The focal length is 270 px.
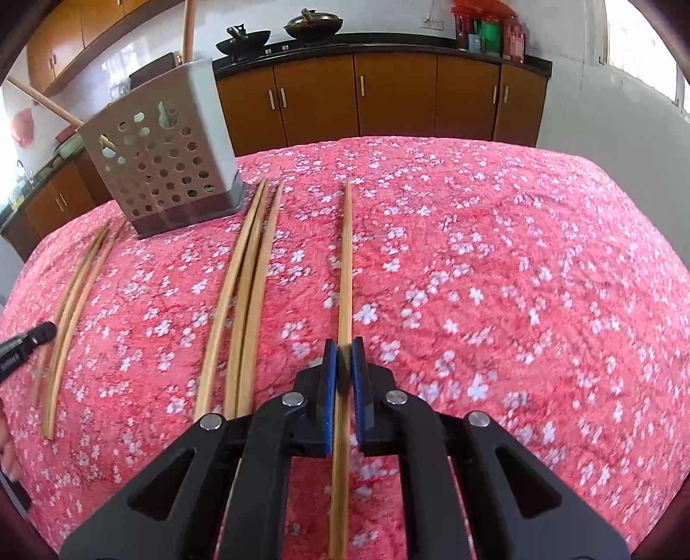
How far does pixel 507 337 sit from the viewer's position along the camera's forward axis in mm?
124

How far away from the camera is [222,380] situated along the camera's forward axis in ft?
0.407

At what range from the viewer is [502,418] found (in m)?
0.097

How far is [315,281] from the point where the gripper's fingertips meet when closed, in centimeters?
5.3

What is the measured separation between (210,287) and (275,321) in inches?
2.32

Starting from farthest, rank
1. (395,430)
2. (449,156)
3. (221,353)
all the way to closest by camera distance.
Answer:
(449,156) > (221,353) > (395,430)

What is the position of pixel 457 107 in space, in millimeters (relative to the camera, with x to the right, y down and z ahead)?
(609, -928, 1120)

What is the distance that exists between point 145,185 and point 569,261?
1.207ft

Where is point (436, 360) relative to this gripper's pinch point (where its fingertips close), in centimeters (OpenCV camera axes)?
(4.4, 0.3, -0.7)

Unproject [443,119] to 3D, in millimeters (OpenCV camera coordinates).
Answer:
(537, -869, 1179)

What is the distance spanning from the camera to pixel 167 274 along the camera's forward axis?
0.583 ft

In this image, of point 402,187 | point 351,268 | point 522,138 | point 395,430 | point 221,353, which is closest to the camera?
point 395,430

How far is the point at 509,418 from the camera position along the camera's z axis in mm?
96

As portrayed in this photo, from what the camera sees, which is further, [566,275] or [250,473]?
[566,275]

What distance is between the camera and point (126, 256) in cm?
20.1

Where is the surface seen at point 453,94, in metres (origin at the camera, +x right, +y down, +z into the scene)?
(0.568, -0.973, 1.061)

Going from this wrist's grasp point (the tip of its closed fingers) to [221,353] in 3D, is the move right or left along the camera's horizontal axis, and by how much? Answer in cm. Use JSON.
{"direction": "left", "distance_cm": 7.0}

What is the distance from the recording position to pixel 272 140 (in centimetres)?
122.8

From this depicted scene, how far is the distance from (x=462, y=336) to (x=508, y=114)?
1655 mm

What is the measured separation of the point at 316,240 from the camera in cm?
18.8

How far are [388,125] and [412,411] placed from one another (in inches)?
56.77

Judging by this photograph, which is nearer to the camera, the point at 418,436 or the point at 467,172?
the point at 418,436

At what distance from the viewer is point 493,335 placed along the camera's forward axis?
126mm

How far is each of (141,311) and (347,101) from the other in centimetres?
132.3

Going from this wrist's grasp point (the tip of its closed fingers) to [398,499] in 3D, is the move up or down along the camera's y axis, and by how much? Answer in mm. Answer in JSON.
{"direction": "down", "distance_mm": 56}

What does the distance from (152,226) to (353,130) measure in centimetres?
126.9

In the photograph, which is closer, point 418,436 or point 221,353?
point 418,436
